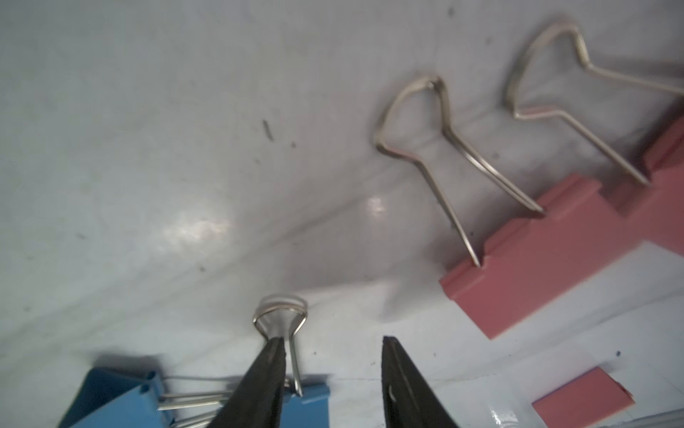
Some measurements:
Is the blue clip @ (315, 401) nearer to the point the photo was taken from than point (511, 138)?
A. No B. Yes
A
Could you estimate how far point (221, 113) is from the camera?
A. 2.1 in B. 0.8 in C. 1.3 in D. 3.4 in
A
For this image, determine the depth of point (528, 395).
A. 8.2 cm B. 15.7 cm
B
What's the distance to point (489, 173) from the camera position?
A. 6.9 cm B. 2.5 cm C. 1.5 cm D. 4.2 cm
A
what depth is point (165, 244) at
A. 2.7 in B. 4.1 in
A
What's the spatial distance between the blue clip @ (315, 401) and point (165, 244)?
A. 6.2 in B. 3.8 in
B
